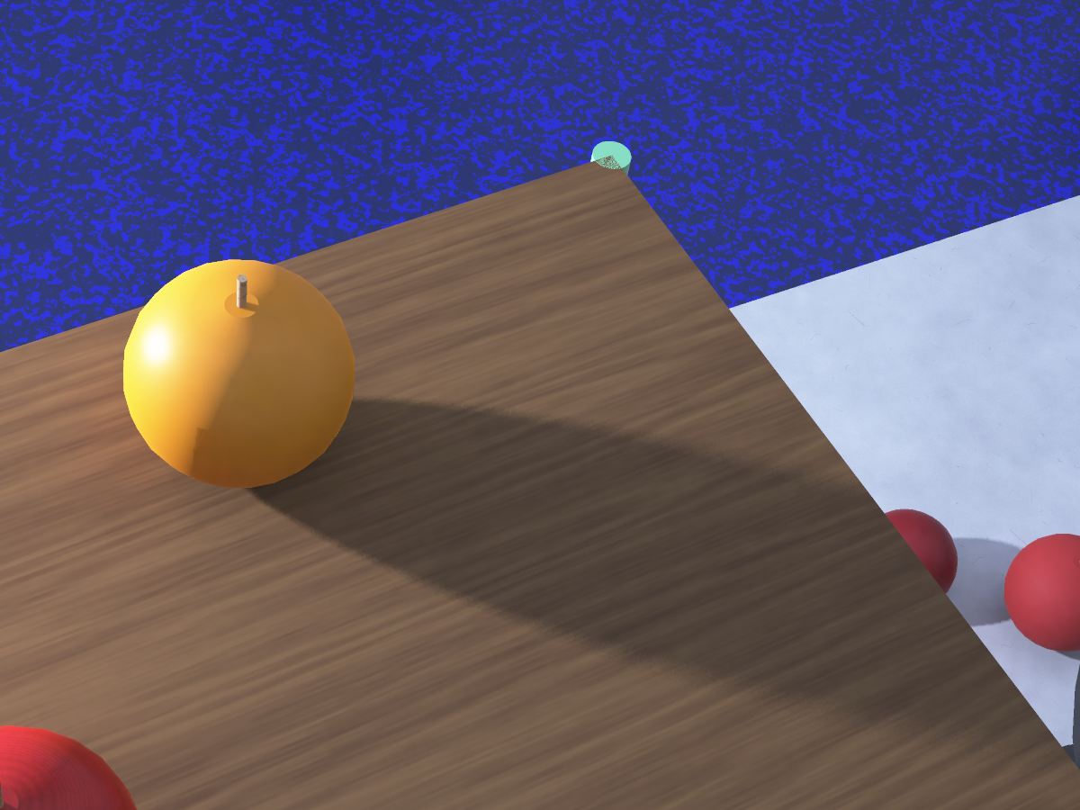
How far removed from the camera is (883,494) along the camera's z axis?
1.247m

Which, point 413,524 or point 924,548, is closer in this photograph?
point 413,524

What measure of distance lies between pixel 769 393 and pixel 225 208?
1.969 meters

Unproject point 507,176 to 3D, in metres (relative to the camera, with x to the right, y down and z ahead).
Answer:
(-0.040, -0.278, 2.621)

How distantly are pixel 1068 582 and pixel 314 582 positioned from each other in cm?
68.1

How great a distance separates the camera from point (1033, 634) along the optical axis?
116.9 cm

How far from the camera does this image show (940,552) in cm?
116.0

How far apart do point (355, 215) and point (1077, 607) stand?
5.003ft

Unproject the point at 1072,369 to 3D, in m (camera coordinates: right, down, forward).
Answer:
(0.328, -0.022, 1.325)

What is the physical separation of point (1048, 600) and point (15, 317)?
4.981ft

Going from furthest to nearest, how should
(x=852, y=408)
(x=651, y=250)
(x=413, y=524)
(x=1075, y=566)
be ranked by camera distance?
(x=852, y=408) → (x=1075, y=566) → (x=651, y=250) → (x=413, y=524)

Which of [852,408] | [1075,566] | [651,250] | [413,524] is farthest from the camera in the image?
[852,408]

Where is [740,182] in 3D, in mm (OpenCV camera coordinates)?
(248, -276, 2665)

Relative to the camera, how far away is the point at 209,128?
8.559ft

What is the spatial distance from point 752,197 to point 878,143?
8.09 inches

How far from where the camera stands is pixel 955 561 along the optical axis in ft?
3.841

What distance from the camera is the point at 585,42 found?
9.145 feet

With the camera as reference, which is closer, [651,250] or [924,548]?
[651,250]

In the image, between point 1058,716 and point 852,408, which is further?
point 852,408

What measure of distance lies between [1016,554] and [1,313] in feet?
4.802

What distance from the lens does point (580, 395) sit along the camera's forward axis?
61.6cm

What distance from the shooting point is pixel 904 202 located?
8.788 ft

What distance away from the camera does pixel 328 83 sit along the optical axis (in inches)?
105.61
